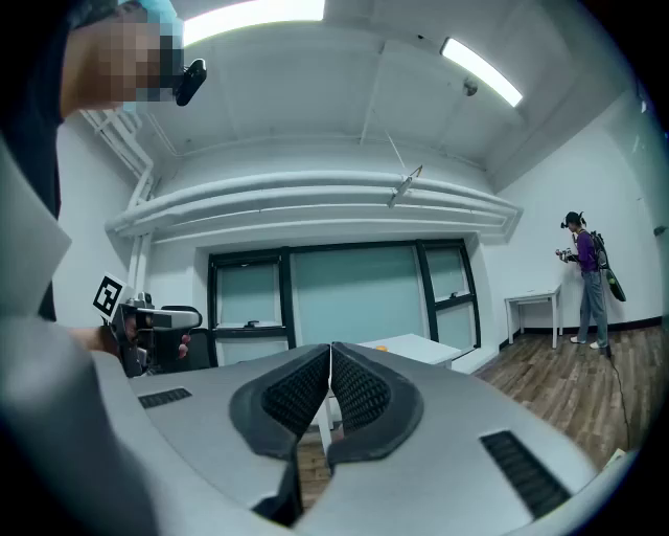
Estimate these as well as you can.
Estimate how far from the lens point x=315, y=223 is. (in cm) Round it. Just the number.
158
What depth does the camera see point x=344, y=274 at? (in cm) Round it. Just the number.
185
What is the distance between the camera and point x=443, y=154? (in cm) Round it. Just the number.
209
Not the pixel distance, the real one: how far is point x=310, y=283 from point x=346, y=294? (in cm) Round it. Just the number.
43
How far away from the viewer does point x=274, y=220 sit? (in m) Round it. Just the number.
1.54
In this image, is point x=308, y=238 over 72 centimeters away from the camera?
Yep
